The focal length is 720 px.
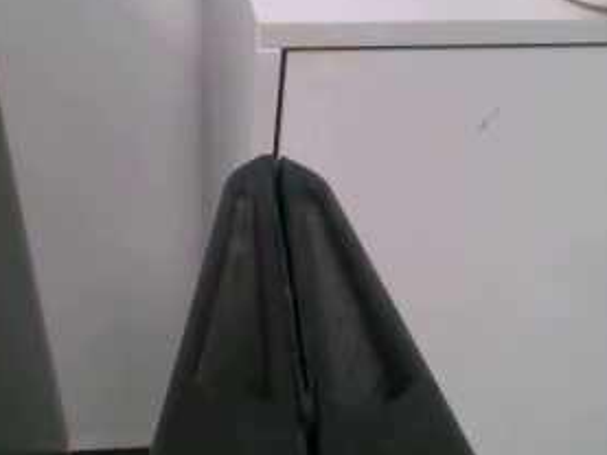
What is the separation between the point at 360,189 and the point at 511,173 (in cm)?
6.9

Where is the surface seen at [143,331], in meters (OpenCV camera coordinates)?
(-0.173, 0.112, 0.759)

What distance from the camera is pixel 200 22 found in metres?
0.571

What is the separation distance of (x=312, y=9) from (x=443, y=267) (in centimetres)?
14.6

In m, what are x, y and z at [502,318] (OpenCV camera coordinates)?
(0.105, 0.048, 0.397)

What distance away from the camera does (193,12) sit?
0.566m

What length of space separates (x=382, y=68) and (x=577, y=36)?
8.3 cm

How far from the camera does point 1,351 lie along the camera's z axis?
0.563m

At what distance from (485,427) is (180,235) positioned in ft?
1.125

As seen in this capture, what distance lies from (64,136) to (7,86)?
2.54 inches

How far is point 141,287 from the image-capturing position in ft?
2.364

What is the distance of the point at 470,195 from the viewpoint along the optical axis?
34.0 cm

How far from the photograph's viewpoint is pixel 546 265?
0.377 m

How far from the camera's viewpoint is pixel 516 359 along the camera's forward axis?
0.422 metres

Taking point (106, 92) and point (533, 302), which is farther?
point (106, 92)

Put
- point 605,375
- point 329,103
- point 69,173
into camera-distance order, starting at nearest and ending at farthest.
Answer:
point 329,103, point 605,375, point 69,173

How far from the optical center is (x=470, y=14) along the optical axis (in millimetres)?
300

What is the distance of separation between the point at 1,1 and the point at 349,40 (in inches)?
14.40

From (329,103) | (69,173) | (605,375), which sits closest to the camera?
(329,103)

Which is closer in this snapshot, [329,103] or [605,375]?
[329,103]

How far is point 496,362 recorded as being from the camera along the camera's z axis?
0.421m

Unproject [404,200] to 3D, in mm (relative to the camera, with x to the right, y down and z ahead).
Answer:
(45, -13, 335)
